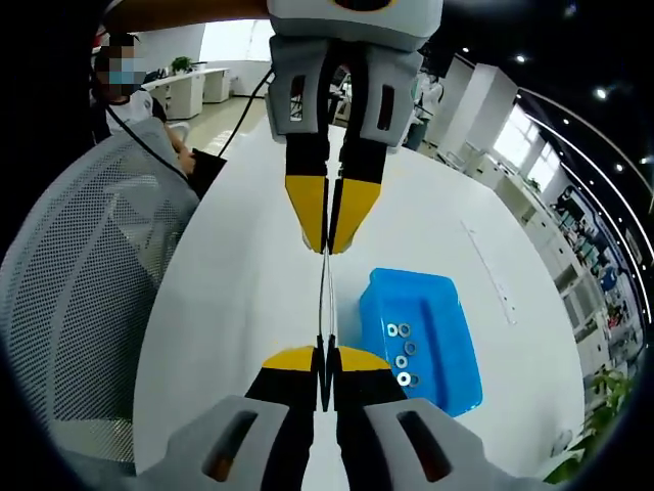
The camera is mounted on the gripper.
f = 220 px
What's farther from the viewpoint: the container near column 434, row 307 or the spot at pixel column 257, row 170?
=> The spot at pixel column 257, row 170
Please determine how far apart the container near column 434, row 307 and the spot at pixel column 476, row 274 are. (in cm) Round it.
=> 19 cm
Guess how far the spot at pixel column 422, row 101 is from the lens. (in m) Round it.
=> 2.08 m
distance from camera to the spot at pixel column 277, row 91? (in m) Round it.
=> 0.09 m
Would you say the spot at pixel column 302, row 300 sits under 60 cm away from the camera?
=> Yep
